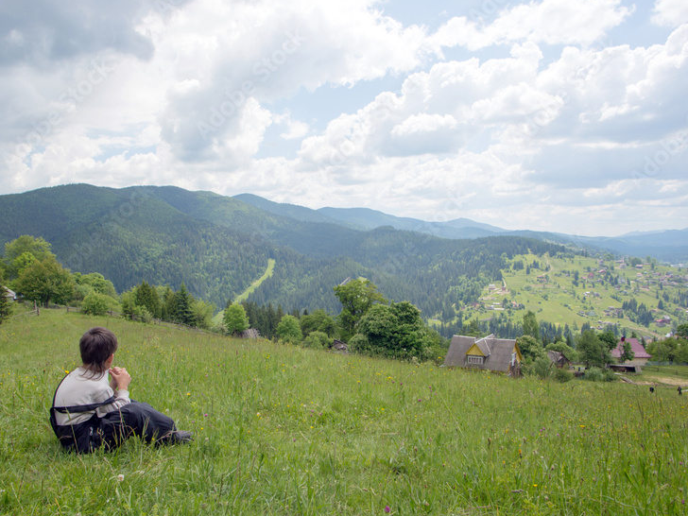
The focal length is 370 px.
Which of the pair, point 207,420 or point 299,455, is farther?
point 207,420

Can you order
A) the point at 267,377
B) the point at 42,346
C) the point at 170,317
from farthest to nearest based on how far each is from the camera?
the point at 170,317 > the point at 42,346 > the point at 267,377

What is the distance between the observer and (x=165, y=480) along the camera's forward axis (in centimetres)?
298

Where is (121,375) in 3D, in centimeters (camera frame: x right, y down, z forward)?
(-263, 140, 407)

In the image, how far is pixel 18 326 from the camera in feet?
64.5

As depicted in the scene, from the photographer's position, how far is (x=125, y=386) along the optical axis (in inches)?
157

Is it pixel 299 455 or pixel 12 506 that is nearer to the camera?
pixel 12 506

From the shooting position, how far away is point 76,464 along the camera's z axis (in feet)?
10.3

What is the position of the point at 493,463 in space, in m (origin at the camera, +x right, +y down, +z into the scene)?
(1.49, 2.11, 3.88)

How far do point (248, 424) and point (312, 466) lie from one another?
1.51m

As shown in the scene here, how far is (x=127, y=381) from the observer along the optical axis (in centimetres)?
399

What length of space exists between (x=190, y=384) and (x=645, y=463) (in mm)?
6027

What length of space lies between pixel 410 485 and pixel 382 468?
59 cm

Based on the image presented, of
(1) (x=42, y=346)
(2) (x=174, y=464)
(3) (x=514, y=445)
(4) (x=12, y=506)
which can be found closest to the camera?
(4) (x=12, y=506)

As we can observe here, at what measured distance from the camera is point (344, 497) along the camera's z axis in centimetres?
311

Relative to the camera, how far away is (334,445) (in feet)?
14.4

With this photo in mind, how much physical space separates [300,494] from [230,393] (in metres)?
3.16

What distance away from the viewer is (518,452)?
4.26 m

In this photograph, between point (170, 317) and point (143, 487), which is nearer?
point (143, 487)

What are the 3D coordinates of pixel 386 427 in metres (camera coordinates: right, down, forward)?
(0.56, 2.46, 5.31)

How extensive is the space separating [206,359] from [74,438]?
4582mm

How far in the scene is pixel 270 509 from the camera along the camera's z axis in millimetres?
2749

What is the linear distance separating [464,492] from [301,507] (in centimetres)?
151
